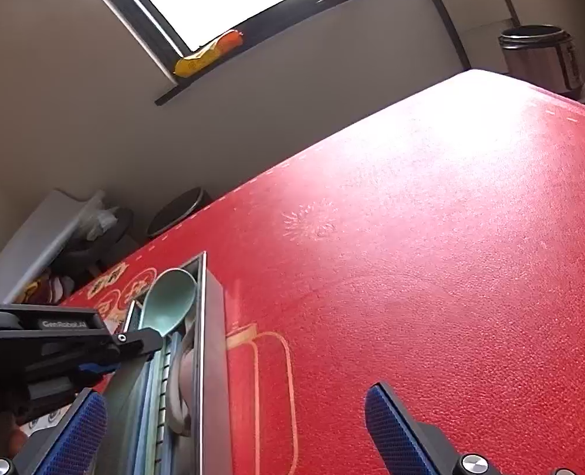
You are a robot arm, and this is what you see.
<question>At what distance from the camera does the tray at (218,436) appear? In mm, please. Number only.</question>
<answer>178</answer>
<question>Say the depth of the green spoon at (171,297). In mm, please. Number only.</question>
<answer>280</answer>
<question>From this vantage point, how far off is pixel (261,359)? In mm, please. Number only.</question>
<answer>242</answer>
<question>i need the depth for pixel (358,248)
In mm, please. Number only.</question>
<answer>288</answer>
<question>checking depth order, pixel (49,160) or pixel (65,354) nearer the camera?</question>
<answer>pixel (65,354)</answer>
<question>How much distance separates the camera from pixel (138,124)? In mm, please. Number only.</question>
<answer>1146</answer>
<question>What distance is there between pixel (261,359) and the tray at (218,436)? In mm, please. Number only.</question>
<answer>71</answer>
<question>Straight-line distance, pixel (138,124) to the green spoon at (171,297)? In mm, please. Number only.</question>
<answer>1065</answer>
